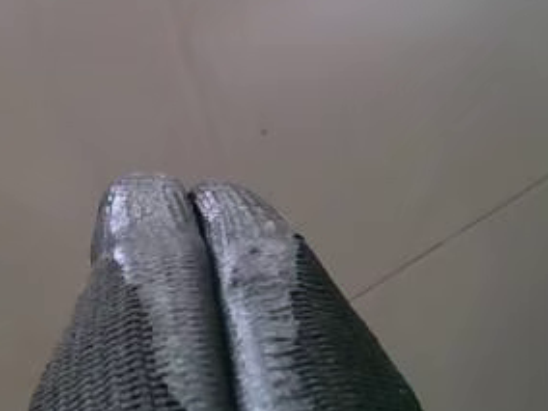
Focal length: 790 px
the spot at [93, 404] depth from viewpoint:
6.1 cm
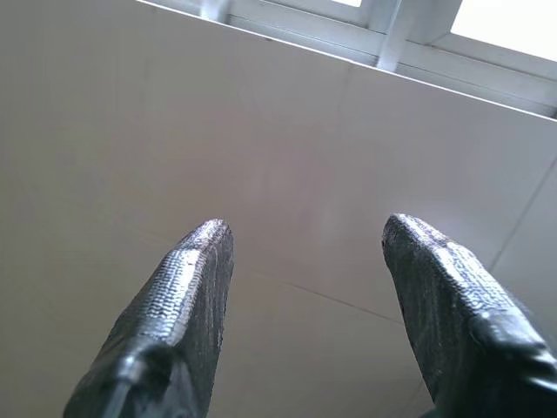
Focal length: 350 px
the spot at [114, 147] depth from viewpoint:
37.8 cm
